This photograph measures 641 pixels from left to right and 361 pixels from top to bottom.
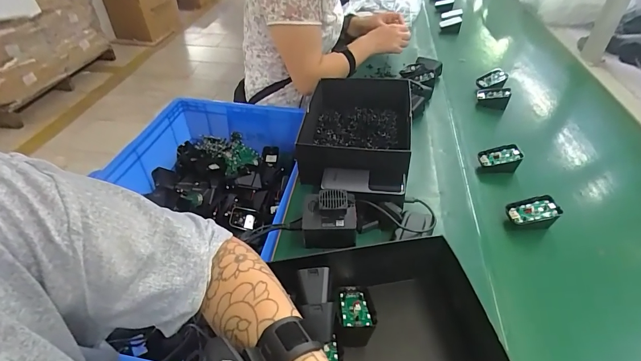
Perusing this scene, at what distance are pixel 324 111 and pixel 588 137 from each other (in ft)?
3.174

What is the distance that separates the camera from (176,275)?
11.18 inches

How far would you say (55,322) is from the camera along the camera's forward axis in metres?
0.218

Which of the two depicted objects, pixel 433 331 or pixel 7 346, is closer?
pixel 7 346

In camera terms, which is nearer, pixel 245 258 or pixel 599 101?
pixel 245 258

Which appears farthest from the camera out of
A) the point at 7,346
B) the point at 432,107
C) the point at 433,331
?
the point at 432,107

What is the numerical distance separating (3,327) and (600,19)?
4.282 feet

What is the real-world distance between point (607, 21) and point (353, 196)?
943 millimetres

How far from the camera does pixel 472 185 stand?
0.638 m

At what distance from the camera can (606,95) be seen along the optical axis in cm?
103.9

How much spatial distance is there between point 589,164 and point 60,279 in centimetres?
150.6

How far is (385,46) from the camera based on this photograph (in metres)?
0.959

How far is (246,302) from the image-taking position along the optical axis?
0.291m

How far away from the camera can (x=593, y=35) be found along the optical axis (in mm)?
996

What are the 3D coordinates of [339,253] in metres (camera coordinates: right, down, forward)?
(0.023, 0.087, 0.421)

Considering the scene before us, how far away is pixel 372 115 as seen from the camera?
72.8cm

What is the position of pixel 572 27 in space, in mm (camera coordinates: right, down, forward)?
(918, -557, 1291)

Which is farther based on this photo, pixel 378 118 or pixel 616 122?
pixel 616 122

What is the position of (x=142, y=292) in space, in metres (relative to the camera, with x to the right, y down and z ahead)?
(-0.135, 0.085, 0.269)

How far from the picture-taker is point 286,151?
0.952 m

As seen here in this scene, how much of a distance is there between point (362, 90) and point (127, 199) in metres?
0.559

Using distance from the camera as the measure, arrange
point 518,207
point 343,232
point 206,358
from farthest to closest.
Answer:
1. point 518,207
2. point 343,232
3. point 206,358

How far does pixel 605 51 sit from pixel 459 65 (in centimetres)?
42.5
